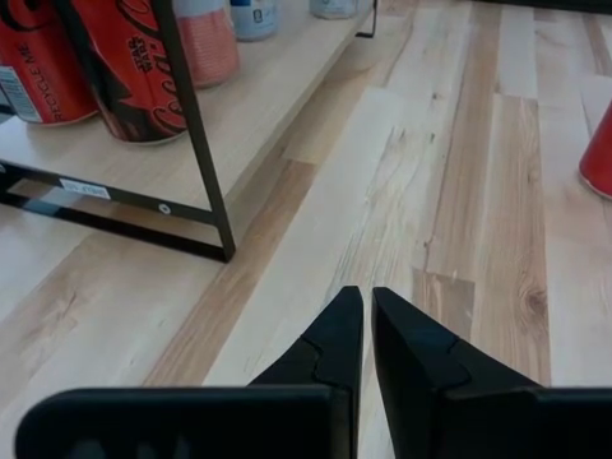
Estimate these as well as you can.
**Estimate depth: the spot at pixel [431, 259]. Give it in centimetres.**
26.8 cm

**How far back from the lens is the spot at pixel [28, 407]? Give it in centimetres.**
21.1 cm

**what is distance of the spot at pixel [337, 111] to the camera
Give it in centimetres.**
40.1 cm

**Tell me the distance between the camera and the spot at pixel [566, 309]. Give it in centimetres.**
23.7 cm

**How do the spot at pixel [279, 304] and the spot at pixel [310, 355] compare, which is closer to the camera?**
the spot at pixel [310, 355]

**Checking: how far is the spot at pixel [35, 101] from my camera right now? Give it in centimetres.**
28.1 cm

